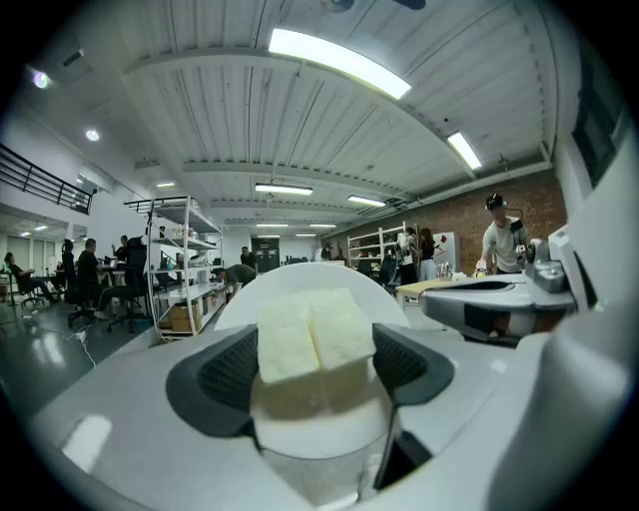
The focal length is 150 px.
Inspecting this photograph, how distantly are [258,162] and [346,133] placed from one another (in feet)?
4.64

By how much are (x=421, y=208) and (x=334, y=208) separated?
2437 mm

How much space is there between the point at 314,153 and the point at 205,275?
9.923 feet

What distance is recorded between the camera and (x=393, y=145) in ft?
5.73

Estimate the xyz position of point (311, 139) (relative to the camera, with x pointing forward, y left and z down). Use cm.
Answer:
(170.6, 9.3, -151.7)

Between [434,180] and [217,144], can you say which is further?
[434,180]

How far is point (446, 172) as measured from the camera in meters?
2.20

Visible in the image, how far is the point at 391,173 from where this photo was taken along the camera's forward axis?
250.7 centimetres

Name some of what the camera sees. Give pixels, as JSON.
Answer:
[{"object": "round white plate", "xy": [299, 285]}]

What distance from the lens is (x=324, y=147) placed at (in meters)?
1.87

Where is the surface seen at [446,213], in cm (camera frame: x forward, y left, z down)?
(280.7, -299.7, -94.4)

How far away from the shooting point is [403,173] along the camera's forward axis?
245.9 centimetres

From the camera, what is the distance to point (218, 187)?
103.18 inches

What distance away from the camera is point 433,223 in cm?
311.5

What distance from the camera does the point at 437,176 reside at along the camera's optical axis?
239.0 centimetres

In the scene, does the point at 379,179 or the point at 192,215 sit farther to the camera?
the point at 379,179

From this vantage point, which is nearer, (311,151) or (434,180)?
(311,151)

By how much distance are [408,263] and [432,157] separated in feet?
6.25
